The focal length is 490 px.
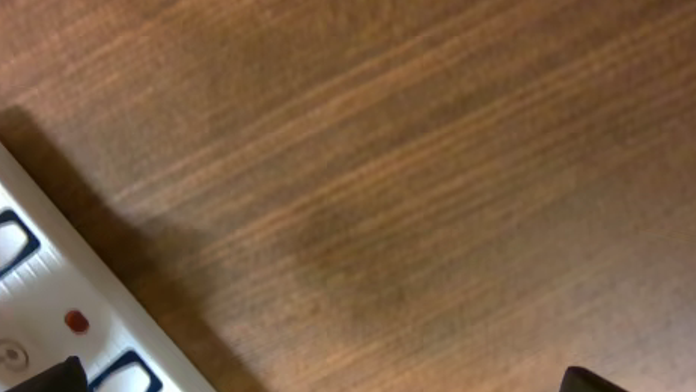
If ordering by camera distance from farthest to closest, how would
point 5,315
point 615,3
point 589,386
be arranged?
point 615,3
point 5,315
point 589,386

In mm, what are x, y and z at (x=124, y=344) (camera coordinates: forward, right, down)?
(135, -64, 42)

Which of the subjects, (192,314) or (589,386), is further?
(192,314)

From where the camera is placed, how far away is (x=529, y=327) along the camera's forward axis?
155 millimetres

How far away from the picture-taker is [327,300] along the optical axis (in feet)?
0.506

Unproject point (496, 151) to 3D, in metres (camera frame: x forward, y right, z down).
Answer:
(0.153, 0.045, -0.014)

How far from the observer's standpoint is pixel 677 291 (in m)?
0.155

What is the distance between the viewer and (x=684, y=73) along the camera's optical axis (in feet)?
0.502

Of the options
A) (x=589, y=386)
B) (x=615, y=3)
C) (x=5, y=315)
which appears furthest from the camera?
(x=615, y=3)

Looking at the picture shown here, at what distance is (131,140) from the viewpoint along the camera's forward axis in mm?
153

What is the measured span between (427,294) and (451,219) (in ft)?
0.081

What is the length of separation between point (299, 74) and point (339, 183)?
0.118ft

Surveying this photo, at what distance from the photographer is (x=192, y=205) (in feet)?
0.503

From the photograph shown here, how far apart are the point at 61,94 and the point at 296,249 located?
9.1 cm

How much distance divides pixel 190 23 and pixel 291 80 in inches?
1.45

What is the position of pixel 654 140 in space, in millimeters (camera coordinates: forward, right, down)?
(154, 93, -17)

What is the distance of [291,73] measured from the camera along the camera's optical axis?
0.500 ft

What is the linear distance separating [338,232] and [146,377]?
70 millimetres

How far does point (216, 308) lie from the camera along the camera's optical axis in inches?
6.07

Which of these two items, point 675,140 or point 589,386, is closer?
point 589,386

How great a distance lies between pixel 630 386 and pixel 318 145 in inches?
4.87

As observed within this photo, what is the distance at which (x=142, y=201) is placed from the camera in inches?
6.03
